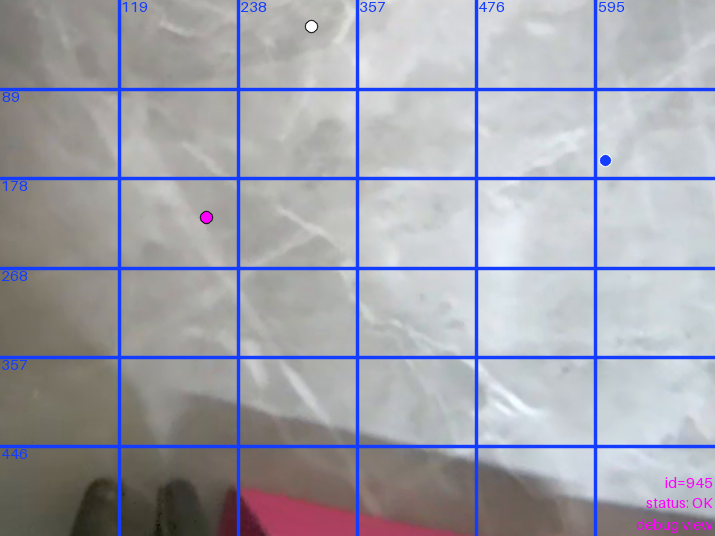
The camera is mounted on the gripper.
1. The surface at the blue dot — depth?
about 5.2 inches
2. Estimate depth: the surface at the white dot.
about 4.1 inches
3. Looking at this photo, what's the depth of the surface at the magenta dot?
about 4.0 inches
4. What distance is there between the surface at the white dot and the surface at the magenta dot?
about 1.2 inches
